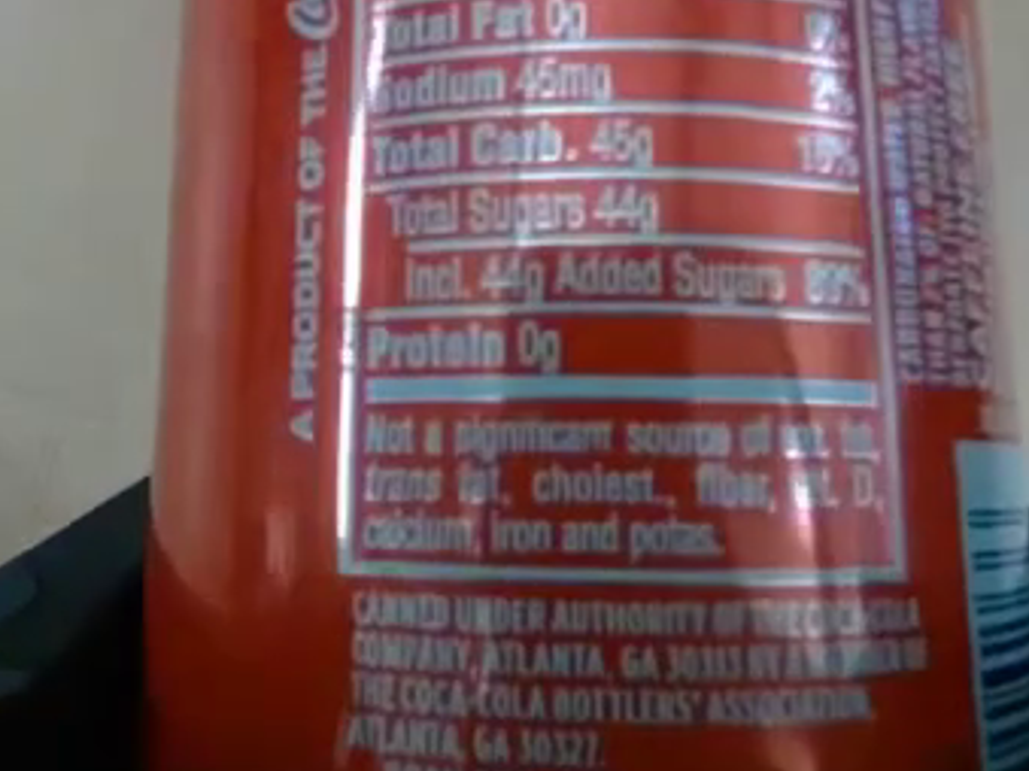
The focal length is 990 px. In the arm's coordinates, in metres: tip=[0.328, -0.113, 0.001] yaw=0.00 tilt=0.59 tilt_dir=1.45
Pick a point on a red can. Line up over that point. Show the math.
Red can: pixel (596, 587)
Spot straight below the gripper: (509, 476)
Offset right in the picture ≈ -0.004 m
Offset up in the picture ≈ -0.009 m
Picture right, in the arm's axes = (cos(yaw), sin(yaw)) = (cos(0.00), sin(0.00)) = (1.000, 0.000)
Picture up, in the arm's axes = (-sin(yaw), cos(yaw)) = (0.000, 1.000)
Move = offset right · picture right + offset up · picture up = -0.004 · (1.000, 0.000) + (-0.009) · (0.000, 1.000) = (-0.004, -0.009) m
New position = tip + move = (0.328, -0.113) + (-0.004, -0.009) = (0.324, -0.122) m
Distance to move = √((-0.004)² + (-0.009)²) = 0.010 m
Lined up before moving (within 0.02 m)? 0.010 < 0.02, so yes
